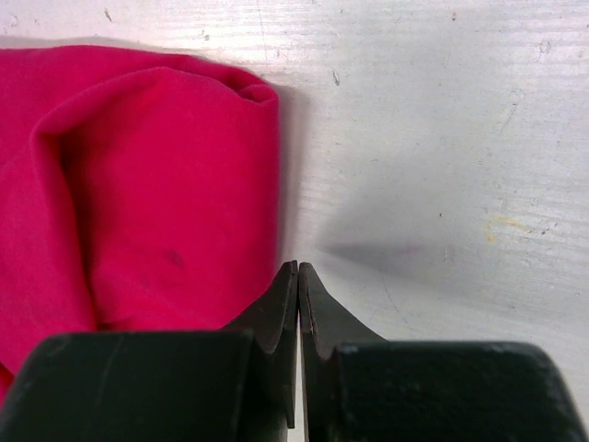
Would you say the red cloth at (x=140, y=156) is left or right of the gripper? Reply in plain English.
Looks like left.
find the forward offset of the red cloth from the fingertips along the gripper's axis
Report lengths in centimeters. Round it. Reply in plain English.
Around 4 centimetres forward.
